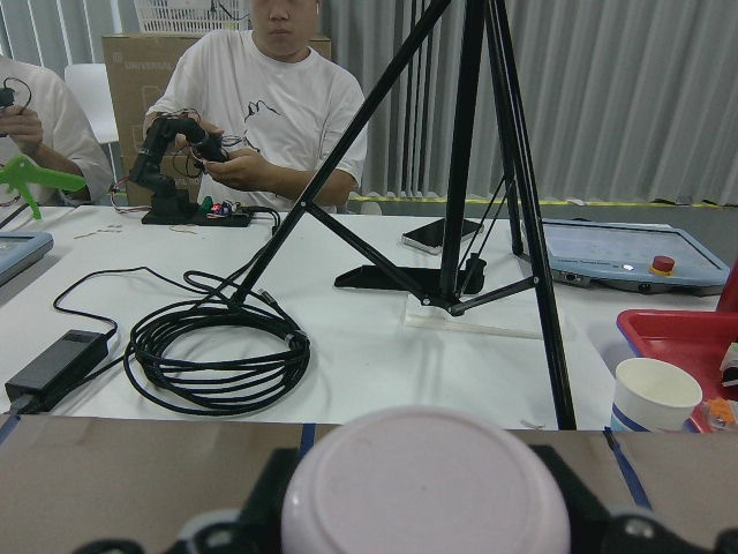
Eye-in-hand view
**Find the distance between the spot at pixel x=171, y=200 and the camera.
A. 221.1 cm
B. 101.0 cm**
B.

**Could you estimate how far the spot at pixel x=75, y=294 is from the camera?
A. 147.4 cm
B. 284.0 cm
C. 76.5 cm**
C.

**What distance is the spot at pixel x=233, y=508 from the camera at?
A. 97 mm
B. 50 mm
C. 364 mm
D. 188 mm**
C.

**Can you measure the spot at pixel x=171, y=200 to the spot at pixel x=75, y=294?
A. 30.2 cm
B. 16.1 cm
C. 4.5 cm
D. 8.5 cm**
A.

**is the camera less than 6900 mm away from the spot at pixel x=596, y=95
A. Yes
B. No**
A.

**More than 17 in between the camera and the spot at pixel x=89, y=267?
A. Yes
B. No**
A.

